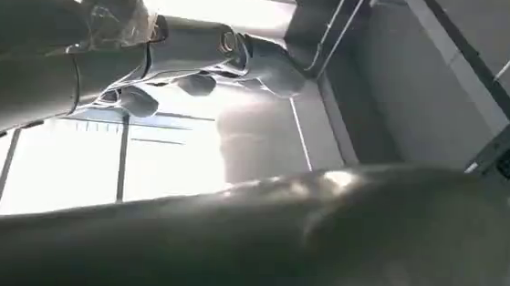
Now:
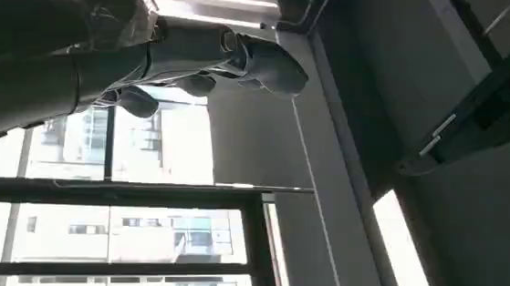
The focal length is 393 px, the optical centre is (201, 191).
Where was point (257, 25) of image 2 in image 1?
hidden
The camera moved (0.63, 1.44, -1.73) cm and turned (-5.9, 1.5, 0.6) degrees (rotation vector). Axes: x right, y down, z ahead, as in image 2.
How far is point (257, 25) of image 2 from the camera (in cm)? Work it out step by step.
Match in image 1: hidden, so can't triangulate
Depth by eye ≈ 324.3 cm
